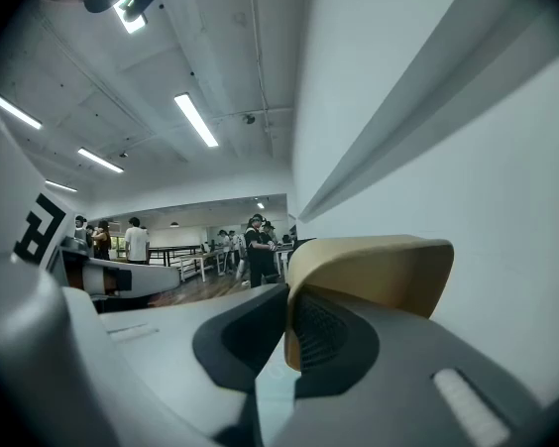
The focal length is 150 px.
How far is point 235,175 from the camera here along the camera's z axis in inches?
142.71

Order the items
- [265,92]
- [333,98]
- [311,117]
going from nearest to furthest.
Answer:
[333,98]
[311,117]
[265,92]

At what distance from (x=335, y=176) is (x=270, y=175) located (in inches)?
109.87

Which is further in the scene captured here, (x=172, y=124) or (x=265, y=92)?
(x=172, y=124)

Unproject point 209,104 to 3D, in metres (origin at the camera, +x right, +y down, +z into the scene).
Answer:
(-1.164, -1.877, 1.901)

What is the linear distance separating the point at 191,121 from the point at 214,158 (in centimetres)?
195.3

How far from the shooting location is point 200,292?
2.993 meters

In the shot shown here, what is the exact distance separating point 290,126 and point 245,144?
1.177 m

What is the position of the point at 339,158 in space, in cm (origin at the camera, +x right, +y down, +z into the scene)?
(33.4, -36.8, 75.4)

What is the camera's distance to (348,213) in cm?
111.4

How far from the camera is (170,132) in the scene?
2.475 metres

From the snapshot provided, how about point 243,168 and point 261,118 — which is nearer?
point 261,118

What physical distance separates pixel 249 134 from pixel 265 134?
0.333 metres

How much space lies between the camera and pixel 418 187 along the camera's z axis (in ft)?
1.420

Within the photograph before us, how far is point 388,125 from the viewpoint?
0.450m

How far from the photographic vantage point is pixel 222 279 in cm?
403.8

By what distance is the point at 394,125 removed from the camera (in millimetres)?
444

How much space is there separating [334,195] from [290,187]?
2295mm

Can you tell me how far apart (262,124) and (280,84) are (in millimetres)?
994

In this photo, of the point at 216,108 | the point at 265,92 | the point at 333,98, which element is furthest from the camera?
the point at 216,108

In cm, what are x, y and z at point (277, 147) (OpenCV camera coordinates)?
(-7.7, -175.2, 320.0)

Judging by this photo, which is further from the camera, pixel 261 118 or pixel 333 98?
pixel 261 118

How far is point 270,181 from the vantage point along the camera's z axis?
3.583m
